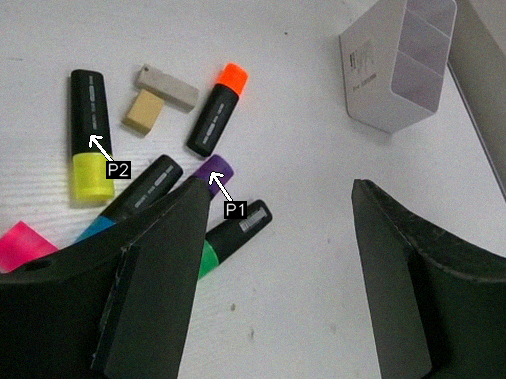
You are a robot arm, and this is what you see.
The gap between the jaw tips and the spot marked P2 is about 20.7cm.
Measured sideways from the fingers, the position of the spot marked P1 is 6.5cm left.
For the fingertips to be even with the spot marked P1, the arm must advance 11.9cm.
